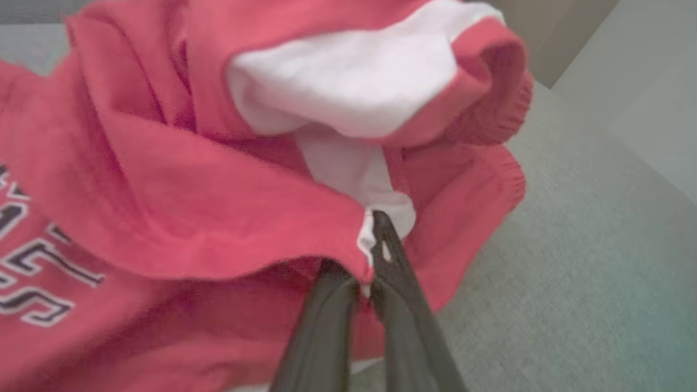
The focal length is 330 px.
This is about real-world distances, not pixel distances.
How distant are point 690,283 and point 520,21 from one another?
502mm

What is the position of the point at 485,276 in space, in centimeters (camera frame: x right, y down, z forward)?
(7.3, 4.3, 17.2)

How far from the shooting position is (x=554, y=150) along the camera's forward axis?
1.056ft

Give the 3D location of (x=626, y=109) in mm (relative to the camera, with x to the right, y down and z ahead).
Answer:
(616, -193, 681)

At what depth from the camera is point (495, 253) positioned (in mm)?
186

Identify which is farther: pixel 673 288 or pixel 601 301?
pixel 673 288

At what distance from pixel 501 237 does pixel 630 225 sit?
172 mm

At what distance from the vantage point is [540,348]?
0.508 ft

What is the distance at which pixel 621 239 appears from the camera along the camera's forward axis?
0.251 metres

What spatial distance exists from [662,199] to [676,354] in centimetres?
23.5

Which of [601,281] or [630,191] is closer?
[601,281]

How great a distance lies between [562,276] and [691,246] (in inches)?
8.73

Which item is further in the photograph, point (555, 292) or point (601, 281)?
point (601, 281)

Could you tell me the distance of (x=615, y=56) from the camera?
669 millimetres

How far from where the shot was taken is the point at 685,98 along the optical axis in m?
0.600

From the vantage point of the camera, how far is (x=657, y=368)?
175 mm

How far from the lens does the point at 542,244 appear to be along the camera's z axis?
0.682 ft
